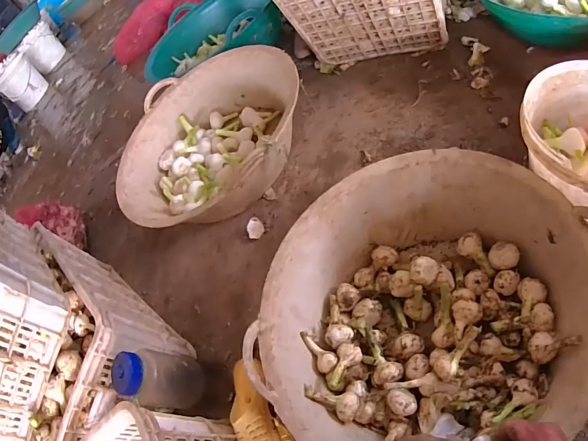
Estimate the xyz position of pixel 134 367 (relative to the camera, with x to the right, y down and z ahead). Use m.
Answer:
(-0.282, 0.226, 0.634)

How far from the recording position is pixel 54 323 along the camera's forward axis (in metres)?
0.65

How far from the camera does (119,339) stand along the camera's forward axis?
68.8 cm

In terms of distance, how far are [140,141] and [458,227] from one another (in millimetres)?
905

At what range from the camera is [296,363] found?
0.64 meters

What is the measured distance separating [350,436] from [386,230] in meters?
0.38

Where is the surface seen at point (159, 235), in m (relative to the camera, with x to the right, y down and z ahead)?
(-0.386, 0.030, 1.142)

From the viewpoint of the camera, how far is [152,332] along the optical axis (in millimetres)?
804

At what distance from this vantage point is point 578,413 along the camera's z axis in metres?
0.38

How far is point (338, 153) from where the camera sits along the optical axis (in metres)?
0.96

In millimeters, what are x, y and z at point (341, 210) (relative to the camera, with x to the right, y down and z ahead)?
(80, -17, 709)

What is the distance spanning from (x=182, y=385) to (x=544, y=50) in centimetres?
111.7

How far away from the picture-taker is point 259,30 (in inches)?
47.53

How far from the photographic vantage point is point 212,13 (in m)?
1.55

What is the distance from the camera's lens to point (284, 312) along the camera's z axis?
66.7 cm

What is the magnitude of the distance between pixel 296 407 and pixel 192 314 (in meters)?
0.45
